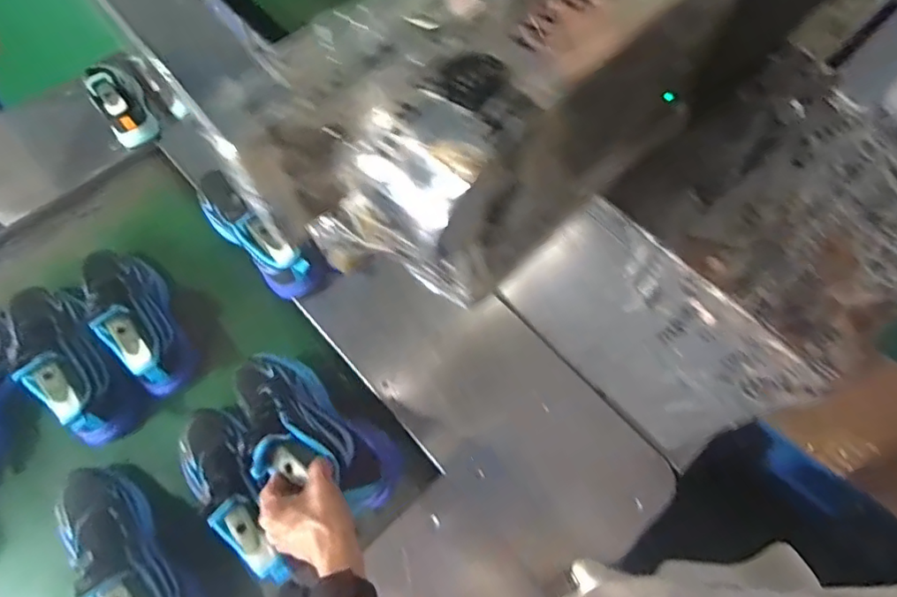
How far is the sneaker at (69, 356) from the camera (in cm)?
83.6
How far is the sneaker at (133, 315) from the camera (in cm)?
86.1
